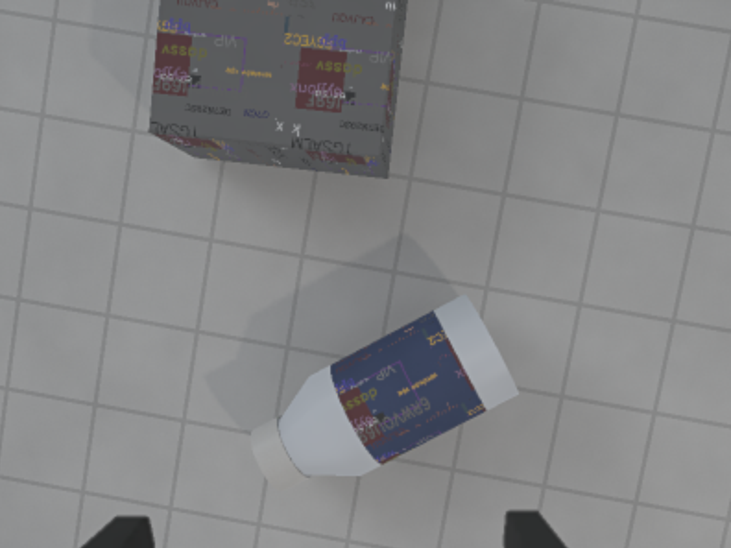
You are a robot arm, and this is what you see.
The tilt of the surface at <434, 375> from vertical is 84°.
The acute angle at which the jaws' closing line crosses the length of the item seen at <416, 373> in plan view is 28°.
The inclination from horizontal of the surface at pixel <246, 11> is 0°.
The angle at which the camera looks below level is 85°.
